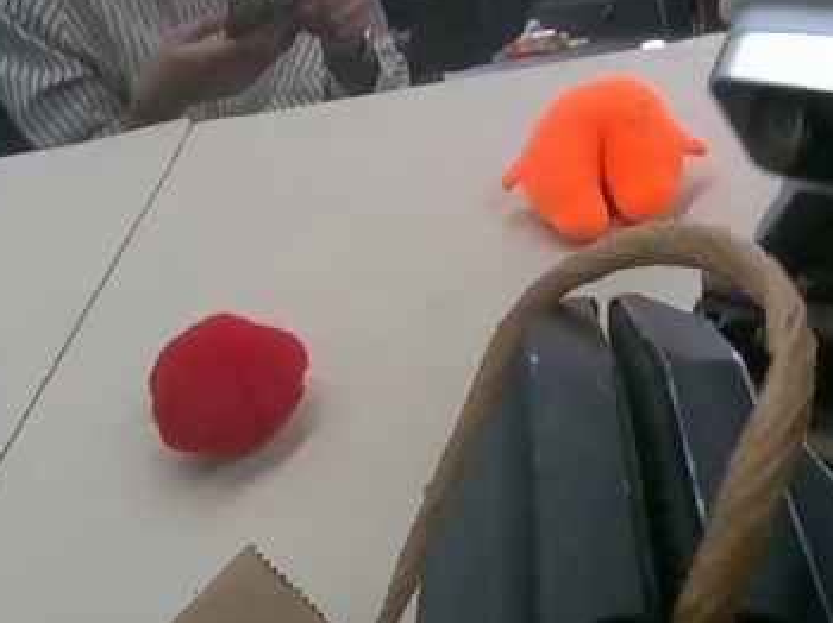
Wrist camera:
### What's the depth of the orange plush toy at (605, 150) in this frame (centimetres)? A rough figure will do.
Maybe 50 centimetres.

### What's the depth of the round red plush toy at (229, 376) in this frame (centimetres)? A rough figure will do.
Maybe 38 centimetres.

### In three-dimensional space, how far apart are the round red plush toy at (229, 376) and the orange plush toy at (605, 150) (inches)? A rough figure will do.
About 9 inches.

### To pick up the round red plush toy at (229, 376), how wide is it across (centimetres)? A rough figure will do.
Maybe 6 centimetres.

